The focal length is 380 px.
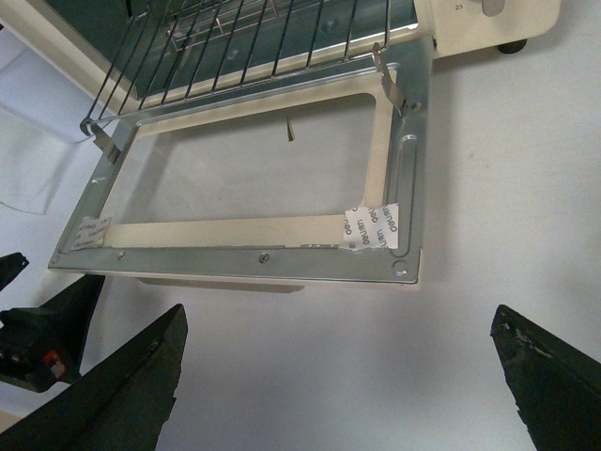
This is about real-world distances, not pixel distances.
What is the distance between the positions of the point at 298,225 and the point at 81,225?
0.645 ft

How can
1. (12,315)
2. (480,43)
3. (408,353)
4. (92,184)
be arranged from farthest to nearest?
(92,184), (12,315), (480,43), (408,353)

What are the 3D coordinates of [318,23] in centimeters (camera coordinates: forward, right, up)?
(24.8, 1.2, 13.8)

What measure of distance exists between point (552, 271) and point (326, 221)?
0.377 feet

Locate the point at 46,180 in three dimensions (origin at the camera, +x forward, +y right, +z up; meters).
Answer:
(0.454, -0.312, 0.060)

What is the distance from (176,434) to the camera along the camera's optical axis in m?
0.230

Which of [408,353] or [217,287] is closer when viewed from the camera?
[408,353]

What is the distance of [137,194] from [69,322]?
138mm

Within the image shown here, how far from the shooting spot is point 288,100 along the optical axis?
0.265 metres

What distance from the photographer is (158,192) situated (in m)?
0.344

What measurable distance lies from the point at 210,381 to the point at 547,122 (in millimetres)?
258

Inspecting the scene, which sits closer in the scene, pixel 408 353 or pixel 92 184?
pixel 408 353

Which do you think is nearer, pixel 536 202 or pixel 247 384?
pixel 536 202

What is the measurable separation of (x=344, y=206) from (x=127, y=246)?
156 millimetres

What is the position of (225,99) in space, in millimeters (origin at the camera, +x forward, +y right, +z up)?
(289, -58, 101)

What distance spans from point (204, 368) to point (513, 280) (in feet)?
0.623

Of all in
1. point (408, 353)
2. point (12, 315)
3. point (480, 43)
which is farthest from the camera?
point (12, 315)

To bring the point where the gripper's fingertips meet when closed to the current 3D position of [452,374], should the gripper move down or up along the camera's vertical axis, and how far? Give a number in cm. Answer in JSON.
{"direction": "down", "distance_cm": 4.8}

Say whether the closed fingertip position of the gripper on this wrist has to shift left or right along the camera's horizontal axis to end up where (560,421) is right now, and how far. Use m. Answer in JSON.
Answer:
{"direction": "right", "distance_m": 0.046}

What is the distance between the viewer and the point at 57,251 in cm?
29.6

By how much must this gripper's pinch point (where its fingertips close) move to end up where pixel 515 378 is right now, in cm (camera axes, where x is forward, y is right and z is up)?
(-1.1, 4.4, -1.3)

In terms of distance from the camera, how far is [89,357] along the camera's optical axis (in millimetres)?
289

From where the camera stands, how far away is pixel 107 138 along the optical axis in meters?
0.320

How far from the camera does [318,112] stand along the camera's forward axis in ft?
0.990

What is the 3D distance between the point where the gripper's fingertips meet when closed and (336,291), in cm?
12.7

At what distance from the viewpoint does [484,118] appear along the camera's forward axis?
0.776ft

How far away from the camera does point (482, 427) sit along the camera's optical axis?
0.167 metres
